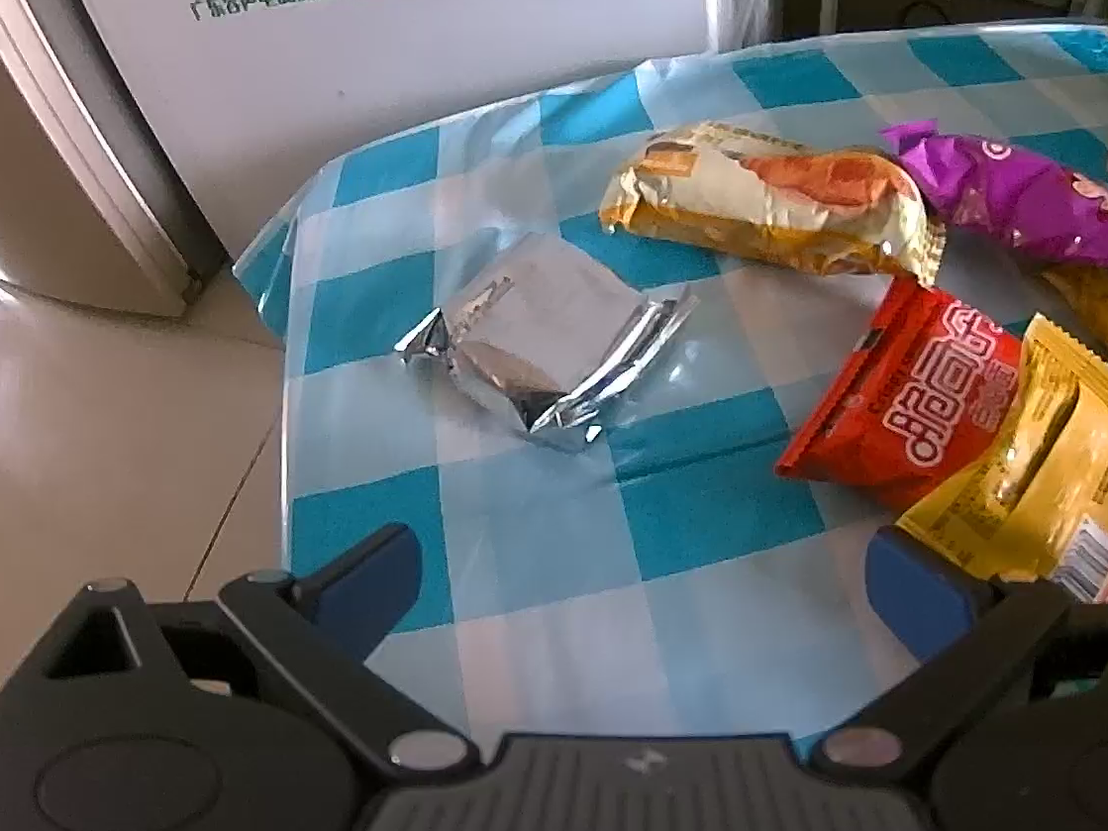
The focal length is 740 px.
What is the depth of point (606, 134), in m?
0.349
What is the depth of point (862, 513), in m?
0.212
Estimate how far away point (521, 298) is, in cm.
24.1
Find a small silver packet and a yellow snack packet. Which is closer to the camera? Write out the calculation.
Small silver packet: pixel (546, 339), depth ≈ 23.2 cm
Yellow snack packet: pixel (1085, 464), depth ≈ 16.8 cm
Compare the depths: 16.8 < 23.2
Answer: yellow snack packet
